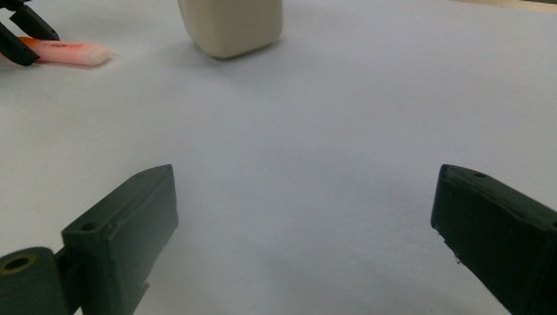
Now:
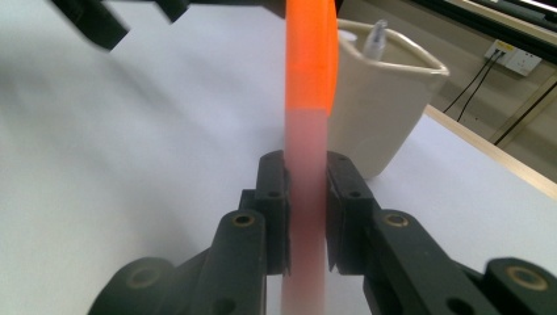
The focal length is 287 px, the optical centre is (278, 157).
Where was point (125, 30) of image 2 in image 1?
moved
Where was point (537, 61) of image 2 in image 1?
out of view
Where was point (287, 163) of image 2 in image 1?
moved
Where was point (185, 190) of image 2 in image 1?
[106, 105]
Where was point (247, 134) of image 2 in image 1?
[156, 53]
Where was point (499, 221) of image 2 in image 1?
[405, 32]
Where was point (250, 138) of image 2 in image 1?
[159, 55]
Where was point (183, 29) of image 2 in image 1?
[82, 4]
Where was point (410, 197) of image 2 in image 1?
[316, 43]
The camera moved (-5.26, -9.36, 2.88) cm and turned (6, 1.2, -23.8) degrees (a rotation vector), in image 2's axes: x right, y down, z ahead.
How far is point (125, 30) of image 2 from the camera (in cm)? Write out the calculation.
Same point in image 1: it moved, so can't triangulate
Estimated depth ≈ 16.3 cm
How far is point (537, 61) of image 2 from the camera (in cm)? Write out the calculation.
Same point in image 1: out of view, so can't triangulate
Estimated depth ≈ 107.3 cm
